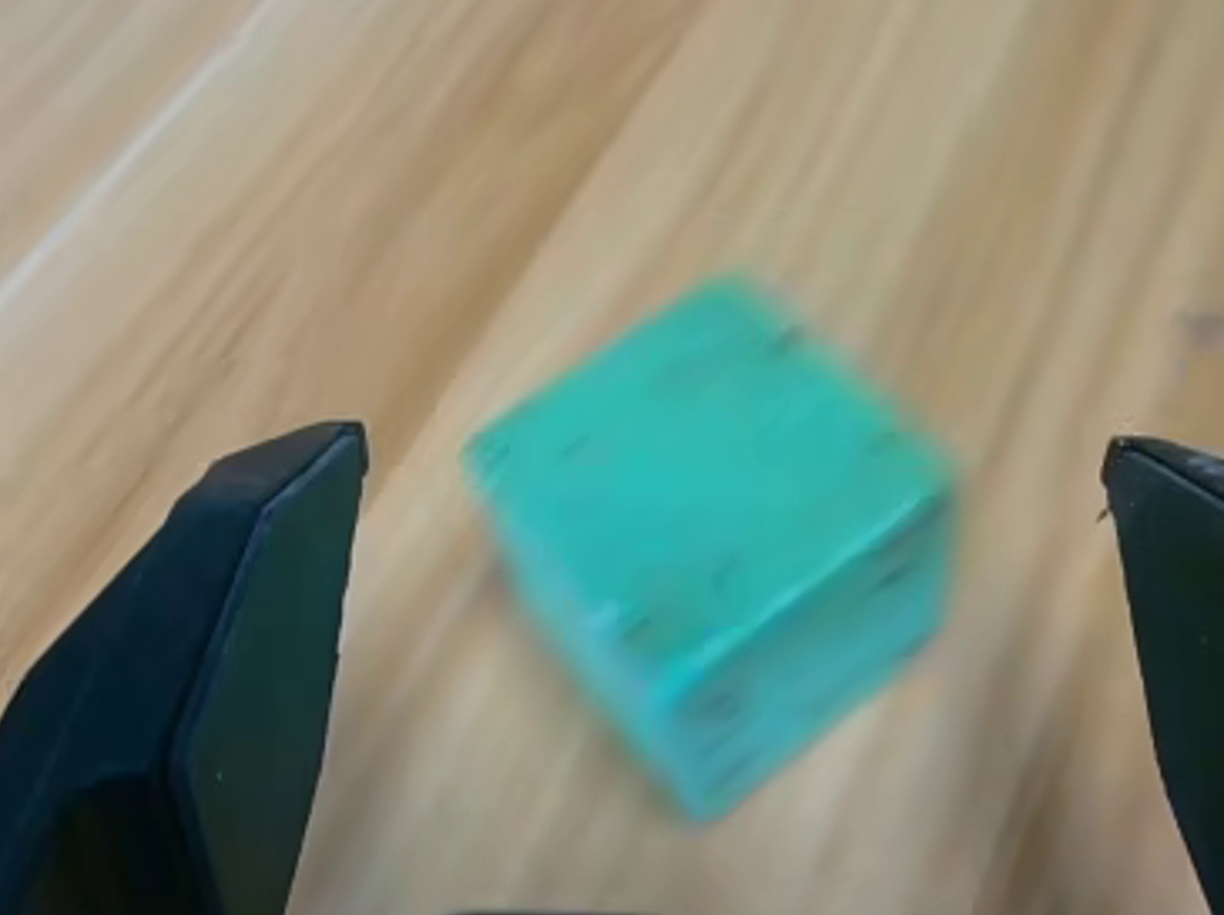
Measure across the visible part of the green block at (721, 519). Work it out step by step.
Actual span ≈ 5.0 cm
Edge pixels: (593, 356), (861, 696)
Span in the image = sqrt((861 - 593)^2 + (696 - 356)^2) = 433 px
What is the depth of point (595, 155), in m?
0.23
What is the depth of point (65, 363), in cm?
21.8
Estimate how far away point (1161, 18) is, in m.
0.23
